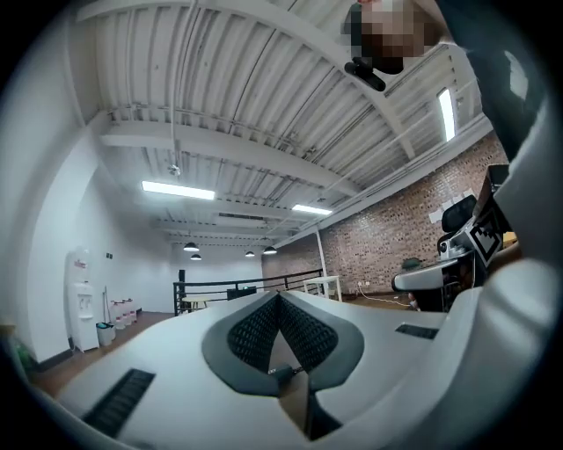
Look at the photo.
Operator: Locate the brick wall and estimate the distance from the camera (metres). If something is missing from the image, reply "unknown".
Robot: x=387, y=238, 2.78 m
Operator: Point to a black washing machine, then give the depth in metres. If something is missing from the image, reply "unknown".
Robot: unknown
